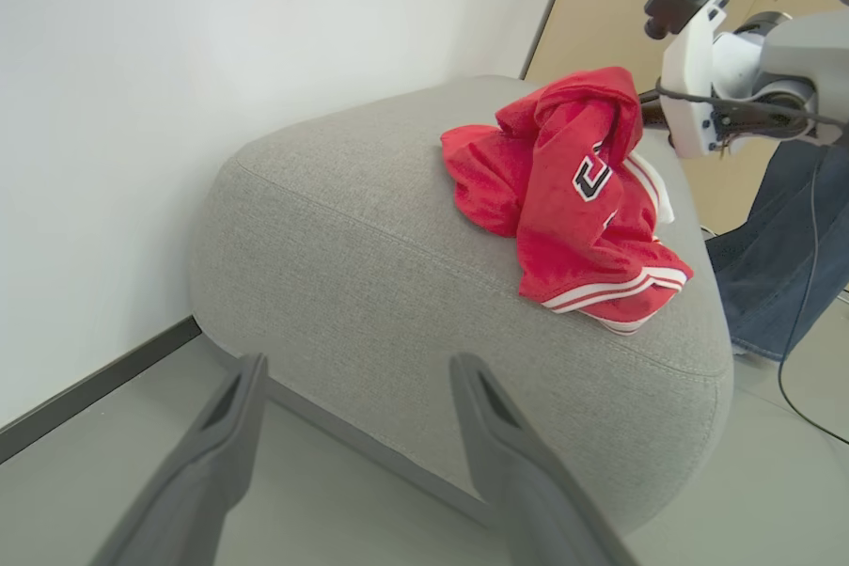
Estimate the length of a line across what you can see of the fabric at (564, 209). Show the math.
Real span ≈ 18.1 cm
Opposite edges: (529, 95), (600, 322)
Span in pixels = √((600 − 529)² + (322 − 95)²) = 238 px
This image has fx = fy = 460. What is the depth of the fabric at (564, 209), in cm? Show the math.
Depth = focal length × real span / span in pixels = 460 × 18.1 / 238 = 35.0 cm
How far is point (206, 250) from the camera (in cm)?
47.5
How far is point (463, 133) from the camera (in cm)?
46.2
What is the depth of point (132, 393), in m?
0.585
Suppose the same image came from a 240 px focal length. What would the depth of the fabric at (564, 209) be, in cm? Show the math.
Depth = focal length × real span / span in pixels = 240 × 18.1 / 238 = 18.3 cm
